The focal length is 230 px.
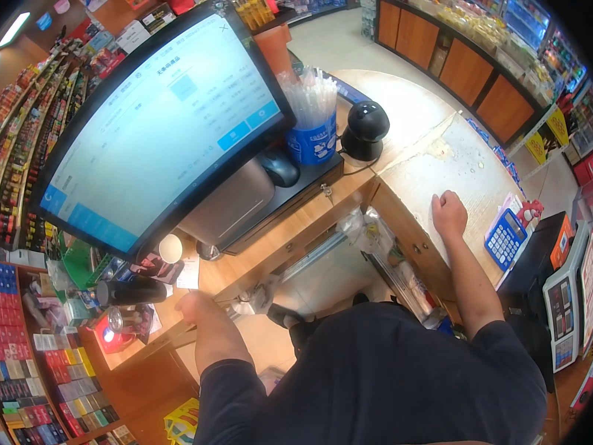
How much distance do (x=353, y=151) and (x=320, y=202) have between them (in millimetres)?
153

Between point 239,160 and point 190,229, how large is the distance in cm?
17.9

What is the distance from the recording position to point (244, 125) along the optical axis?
0.975 feet

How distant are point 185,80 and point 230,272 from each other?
1.520ft

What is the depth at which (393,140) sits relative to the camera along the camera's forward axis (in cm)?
58.6

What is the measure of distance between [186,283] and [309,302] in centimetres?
93.2

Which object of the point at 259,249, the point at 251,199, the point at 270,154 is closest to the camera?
the point at 251,199

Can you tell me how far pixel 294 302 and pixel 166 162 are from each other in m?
1.242

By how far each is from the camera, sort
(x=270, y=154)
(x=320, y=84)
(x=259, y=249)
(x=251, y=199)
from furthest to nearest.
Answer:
1. (x=259, y=249)
2. (x=270, y=154)
3. (x=251, y=199)
4. (x=320, y=84)

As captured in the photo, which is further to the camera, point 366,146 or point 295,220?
point 295,220

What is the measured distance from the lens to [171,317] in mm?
548

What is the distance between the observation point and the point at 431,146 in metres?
0.560

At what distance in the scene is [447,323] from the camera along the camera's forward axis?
0.764 meters

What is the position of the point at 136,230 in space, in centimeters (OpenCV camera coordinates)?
(-24.5, 0.9, 28.7)

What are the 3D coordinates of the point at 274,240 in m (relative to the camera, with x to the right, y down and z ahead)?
(-0.055, 0.044, 0.558)

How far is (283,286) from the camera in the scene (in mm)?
1347

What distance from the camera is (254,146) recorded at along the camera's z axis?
1.097 ft

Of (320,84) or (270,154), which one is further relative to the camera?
(270,154)

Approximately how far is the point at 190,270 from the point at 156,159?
413mm

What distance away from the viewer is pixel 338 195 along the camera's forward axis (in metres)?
0.571

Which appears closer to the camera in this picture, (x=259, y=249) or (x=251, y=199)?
(x=251, y=199)

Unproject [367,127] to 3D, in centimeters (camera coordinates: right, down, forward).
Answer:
(15.5, -20.6, 44.4)

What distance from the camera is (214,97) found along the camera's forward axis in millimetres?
244
